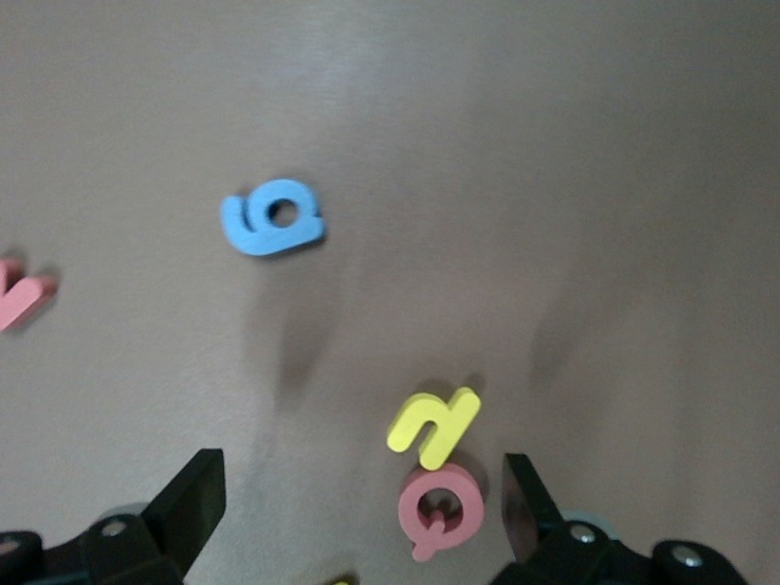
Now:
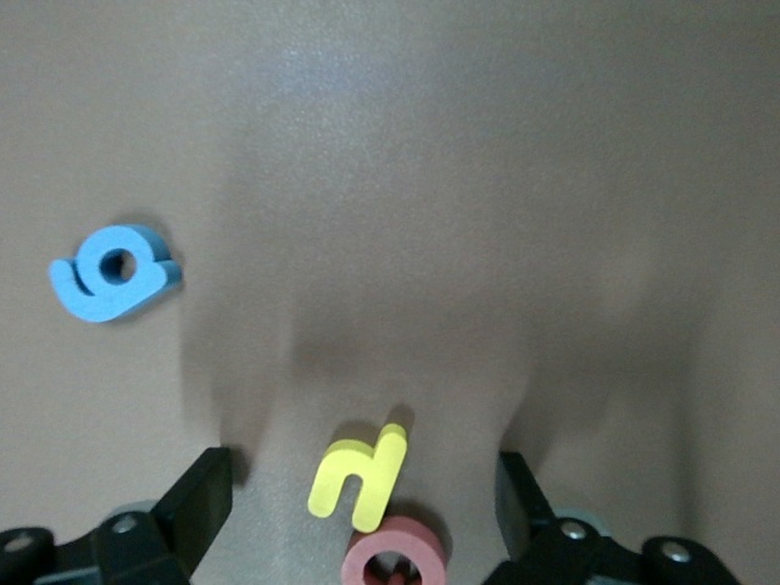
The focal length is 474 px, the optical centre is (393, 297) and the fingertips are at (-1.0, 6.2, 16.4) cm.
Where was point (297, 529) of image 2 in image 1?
[367, 461]
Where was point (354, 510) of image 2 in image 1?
[424, 450]
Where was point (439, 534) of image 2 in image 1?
[481, 483]
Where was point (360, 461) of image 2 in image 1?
[438, 411]
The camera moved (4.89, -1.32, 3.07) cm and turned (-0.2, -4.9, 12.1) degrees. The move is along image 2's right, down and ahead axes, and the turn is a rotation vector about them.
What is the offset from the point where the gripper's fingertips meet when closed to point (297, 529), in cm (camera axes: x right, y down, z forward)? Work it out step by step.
In image 1: (367, 461)
Lens distortion: small
With the camera's turn undone = (367, 461) rotated by (0.2, 4.9, -12.1) degrees = (442, 457)
Shift in x = 442 - 297 = 145 px
Pixels from centre = 442 - 393 = 49 px
Depth = (focal length × move right - pixels from centre × move ahead) / shift = (474 × 4.89 - 49 × 3.07) / 145 = (2317.86 - 150.43) / 145 = 2167.43 / 145 = 14.9 cm
Right of the camera = (x - centre x) × depth / focal length = (297 - 393) × 14.9 / 474 = -3.0 cm
Down from the camera = (y - centre y) × depth / focal length = (529 - 297) × 14.9 / 474 = 7.3 cm
From the fingertips = (right, down, depth) - fingertips = (-3.0, 7.3, 14.9) - (-1.0, 6.2, 16.4) = (-2.0, 1.1, -1.5) cm
Between the fingers? maybe
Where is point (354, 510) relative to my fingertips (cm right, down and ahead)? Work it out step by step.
In image 1: (424, 450)
Lens distortion: small
With the camera's turn undone = (424, 450) rotated by (0.2, 4.9, -12.1) degrees = (496, 436)
Shift in x = 496 - 354 = 142 px
Pixels from centre = 496 - 393 = 103 px
Depth = (focal length × move right - pixels from centre × move ahead) / shift = (474 × 4.89 - 103 × 3.07) / 142 = (2317.86 - 316.21) / 142 = 2001.65 / 142 = 14.1 cm
Right of the camera = (x - centre x) × depth / focal length = (354 - 393) × 14.1 / 474 = -1.2 cm
Down from the camera = (y - centre y) × depth / focal length = (510 - 297) × 14.1 / 474 = 6.3 cm
From the fingertips = (right, down, depth) - fingertips = (-1.2, 6.3, 14.1) - (-1.0, 6.2, 16.4) = (-0.2, 0.1, -2.3) cm
Between the fingers? yes
